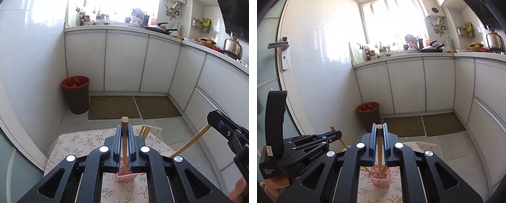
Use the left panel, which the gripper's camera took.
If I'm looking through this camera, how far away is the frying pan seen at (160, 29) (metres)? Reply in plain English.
It's about 0.939 metres away.
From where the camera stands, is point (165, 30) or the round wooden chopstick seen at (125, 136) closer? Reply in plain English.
The round wooden chopstick seen at (125, 136) is in front.
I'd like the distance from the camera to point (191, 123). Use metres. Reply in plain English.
That's 0.920 metres.
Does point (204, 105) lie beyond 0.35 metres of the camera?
yes
